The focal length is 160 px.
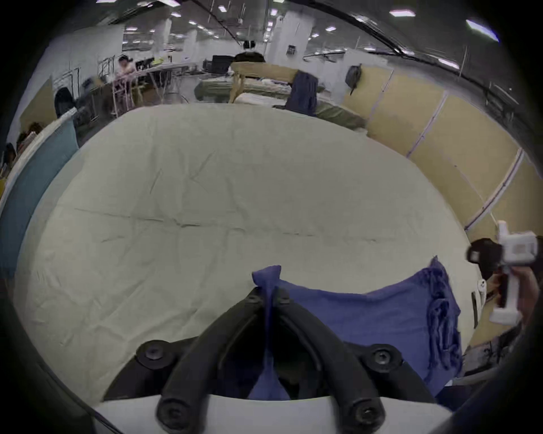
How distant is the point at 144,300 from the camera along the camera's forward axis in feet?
0.460

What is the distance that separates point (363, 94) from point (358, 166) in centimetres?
259.7

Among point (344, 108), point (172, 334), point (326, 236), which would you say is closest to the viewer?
point (172, 334)

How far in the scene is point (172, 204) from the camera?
0.233 metres

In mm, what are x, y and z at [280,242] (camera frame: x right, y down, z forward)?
(13, 36, 236)

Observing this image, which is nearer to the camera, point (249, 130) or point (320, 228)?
point (320, 228)

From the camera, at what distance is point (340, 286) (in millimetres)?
210

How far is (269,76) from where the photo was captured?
63.8 cm

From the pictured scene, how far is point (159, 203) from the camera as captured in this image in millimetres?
229

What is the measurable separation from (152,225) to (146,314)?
131 mm

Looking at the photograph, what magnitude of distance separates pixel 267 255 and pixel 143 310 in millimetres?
182

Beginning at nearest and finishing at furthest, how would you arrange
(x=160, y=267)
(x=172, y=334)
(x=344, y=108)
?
1. (x=172, y=334)
2. (x=160, y=267)
3. (x=344, y=108)

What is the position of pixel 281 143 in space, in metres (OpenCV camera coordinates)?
(0.030, -0.217, 0.435)

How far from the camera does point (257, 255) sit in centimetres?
21.5

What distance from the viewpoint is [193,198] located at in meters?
0.251

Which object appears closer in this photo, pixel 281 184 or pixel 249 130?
pixel 281 184

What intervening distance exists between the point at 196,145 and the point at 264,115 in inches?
14.86

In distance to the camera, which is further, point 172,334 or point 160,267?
point 160,267

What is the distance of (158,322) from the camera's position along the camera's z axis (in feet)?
0.430

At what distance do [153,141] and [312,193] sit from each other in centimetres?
44.8

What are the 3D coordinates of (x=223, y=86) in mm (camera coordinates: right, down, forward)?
(-494, -1354, 1251)

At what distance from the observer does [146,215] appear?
0.210 metres

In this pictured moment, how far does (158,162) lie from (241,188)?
0.209 metres
